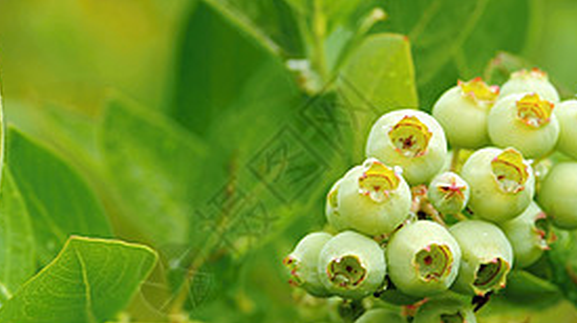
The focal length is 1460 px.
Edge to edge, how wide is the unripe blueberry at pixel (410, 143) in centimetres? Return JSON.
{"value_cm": 1.2}
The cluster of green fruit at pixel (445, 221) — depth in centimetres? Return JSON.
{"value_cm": 23.2}
